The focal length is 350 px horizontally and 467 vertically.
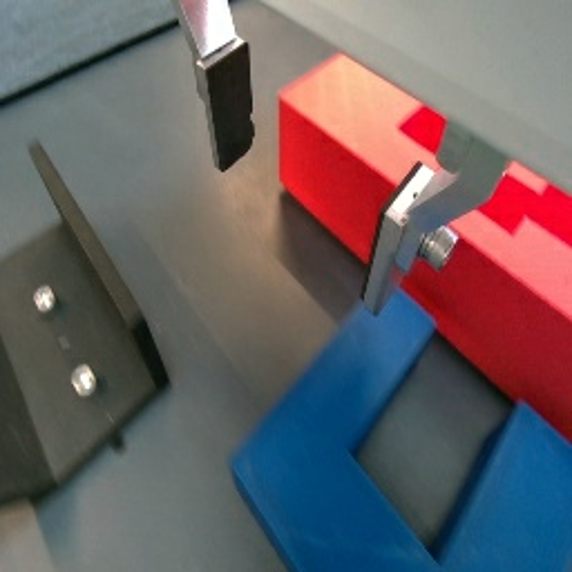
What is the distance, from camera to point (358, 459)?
0.161 m

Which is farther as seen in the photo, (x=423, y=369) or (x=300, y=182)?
(x=300, y=182)

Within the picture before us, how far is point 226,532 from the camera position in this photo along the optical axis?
5.78 inches

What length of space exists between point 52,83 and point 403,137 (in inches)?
12.28

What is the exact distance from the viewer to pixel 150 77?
1.054 feet

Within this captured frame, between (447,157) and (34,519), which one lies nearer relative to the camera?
(447,157)

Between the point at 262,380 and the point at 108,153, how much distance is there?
0.624 ft

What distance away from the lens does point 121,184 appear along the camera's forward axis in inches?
9.87

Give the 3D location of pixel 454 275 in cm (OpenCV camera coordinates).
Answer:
(8.4, -0.3, 16.6)

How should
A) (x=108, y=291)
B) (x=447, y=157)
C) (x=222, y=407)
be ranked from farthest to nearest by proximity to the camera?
(x=222, y=407), (x=108, y=291), (x=447, y=157)

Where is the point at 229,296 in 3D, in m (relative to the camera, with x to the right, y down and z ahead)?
(-0.030, 0.005, 0.205)

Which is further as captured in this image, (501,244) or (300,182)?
(300,182)

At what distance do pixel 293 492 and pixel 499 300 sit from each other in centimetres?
10.9

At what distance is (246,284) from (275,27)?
0.855 ft

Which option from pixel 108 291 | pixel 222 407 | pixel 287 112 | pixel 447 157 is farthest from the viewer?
pixel 287 112

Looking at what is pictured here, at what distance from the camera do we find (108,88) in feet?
1.024

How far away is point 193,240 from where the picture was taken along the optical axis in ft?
0.740

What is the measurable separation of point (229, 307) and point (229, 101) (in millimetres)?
84

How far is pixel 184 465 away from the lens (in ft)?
0.524

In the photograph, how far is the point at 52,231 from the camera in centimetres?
22.0

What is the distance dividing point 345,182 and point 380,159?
23 millimetres

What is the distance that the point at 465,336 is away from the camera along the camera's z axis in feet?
0.576

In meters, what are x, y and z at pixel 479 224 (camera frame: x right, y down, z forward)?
(0.090, -0.021, 0.156)
